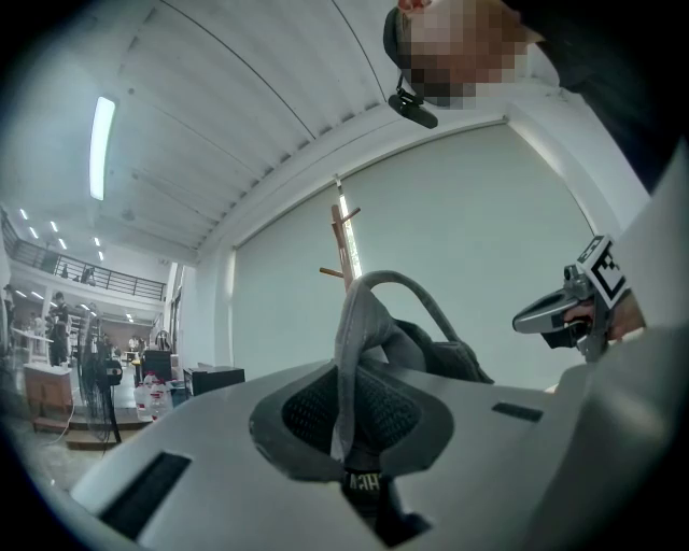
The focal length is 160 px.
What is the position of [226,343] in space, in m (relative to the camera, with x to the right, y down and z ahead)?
(-1.519, 0.862, 1.734)

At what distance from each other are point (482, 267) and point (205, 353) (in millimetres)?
3125

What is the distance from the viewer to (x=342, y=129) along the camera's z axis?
1.180m

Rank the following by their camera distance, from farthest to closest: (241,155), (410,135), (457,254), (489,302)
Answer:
1. (241,155)
2. (410,135)
3. (457,254)
4. (489,302)

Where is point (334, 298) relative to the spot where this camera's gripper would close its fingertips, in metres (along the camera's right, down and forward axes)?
(-0.084, 0.106, 1.072)

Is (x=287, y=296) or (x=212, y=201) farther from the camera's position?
(x=212, y=201)

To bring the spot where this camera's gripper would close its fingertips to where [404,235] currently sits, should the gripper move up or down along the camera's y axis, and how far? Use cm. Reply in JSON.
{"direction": "up", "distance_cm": 33.6}

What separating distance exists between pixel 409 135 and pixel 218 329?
2.957 m

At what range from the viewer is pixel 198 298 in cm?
216.1

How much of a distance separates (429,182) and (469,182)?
294mm

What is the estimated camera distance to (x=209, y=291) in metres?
1.962

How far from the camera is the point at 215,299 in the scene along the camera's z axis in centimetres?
181.7

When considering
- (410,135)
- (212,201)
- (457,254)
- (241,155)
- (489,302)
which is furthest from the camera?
(212,201)

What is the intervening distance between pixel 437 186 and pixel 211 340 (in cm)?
289.4

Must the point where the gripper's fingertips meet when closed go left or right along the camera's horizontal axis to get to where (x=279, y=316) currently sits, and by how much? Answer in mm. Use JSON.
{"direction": "left", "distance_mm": 610}

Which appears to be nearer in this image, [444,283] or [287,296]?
[444,283]

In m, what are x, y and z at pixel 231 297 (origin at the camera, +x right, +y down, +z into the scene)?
(-1.550, 0.282, 1.966)

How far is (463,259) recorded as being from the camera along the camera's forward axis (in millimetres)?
826

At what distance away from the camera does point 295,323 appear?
1.308 m

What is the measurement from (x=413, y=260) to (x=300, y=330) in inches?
39.55

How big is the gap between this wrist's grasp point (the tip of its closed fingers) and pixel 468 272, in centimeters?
99.0

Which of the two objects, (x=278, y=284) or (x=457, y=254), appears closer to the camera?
(x=457, y=254)

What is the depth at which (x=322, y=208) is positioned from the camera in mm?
1454

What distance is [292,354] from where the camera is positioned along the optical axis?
125.9 cm

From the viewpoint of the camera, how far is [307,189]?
152.2 cm

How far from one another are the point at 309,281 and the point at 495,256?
4.325 feet

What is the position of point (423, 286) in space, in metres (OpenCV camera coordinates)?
(0.471, 0.058, 0.910)
